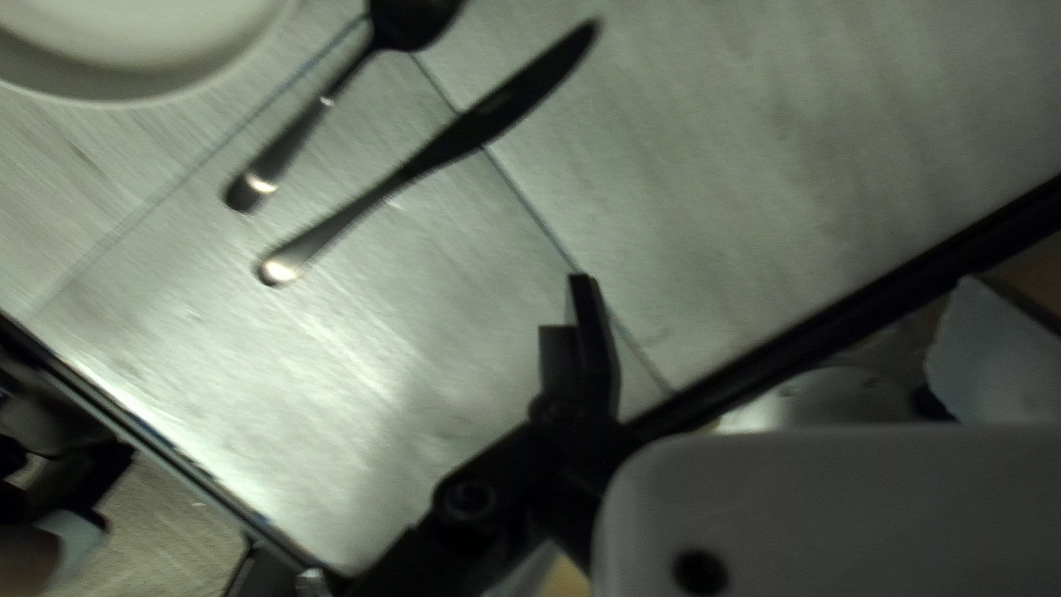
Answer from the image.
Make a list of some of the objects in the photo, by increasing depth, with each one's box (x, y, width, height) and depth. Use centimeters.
- white plate: [0, 0, 296, 101]; 30.4 cm
- silver metal knife: [256, 20, 342, 266]; 32.2 cm

